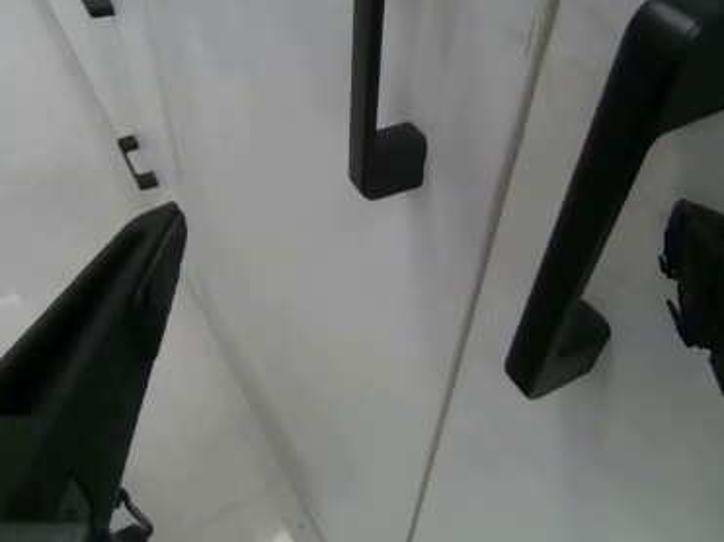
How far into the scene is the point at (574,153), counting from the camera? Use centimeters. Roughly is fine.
13 cm
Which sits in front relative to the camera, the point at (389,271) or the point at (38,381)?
The point at (38,381)
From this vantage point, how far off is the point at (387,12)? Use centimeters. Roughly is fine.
17 cm
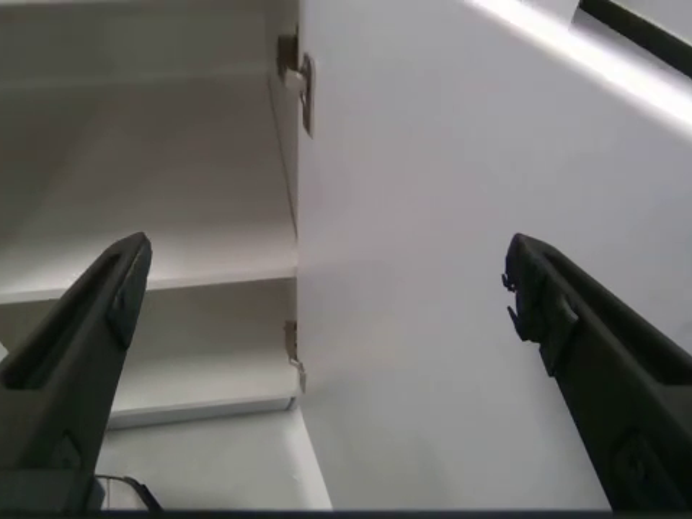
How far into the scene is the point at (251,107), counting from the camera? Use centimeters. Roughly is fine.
71 cm
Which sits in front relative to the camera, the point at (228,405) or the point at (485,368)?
The point at (485,368)
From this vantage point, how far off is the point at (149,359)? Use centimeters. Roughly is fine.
72 cm
